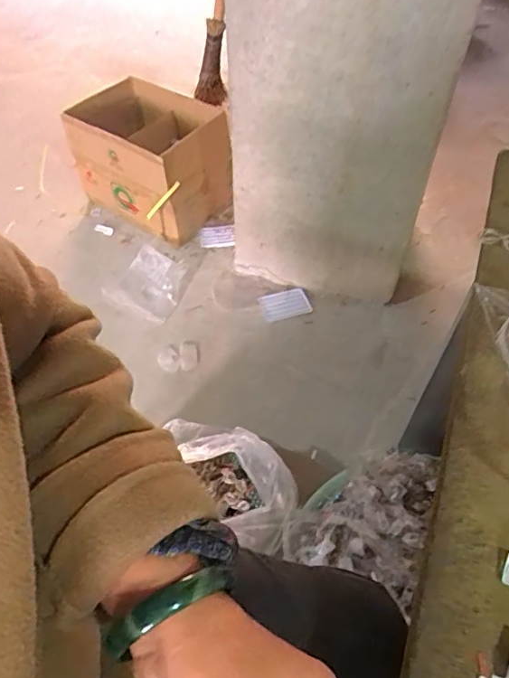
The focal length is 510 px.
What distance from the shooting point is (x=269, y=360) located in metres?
1.282

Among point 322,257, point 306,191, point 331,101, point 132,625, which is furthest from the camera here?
point 322,257

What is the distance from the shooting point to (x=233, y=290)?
137.9 cm

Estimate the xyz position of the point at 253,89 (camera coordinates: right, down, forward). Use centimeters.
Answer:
(-0.1, -48.2, 99.6)

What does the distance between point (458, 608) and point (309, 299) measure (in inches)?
43.47

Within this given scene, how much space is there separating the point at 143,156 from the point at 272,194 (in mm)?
357

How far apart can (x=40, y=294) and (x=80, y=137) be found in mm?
1247

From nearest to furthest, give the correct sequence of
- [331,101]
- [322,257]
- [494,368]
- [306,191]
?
[494,368] → [331,101] → [306,191] → [322,257]

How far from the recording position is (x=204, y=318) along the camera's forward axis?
1.339 meters

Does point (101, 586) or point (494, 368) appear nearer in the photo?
point (101, 586)

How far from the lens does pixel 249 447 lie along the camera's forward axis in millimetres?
899

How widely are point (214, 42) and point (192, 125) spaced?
206mm

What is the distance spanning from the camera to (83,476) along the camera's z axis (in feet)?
0.841

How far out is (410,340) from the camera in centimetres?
131.2

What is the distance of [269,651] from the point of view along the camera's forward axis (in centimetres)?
23.1

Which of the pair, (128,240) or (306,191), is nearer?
(306,191)

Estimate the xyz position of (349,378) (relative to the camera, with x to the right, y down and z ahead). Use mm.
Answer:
(243, 101, 1294)

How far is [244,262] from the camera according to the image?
139.3 centimetres

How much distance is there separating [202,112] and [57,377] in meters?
1.245

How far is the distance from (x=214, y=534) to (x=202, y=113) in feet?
4.313

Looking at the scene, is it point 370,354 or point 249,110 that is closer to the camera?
point 249,110

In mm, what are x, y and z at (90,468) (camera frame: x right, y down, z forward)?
(-84, 67, 260)

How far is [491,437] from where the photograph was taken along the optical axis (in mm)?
368
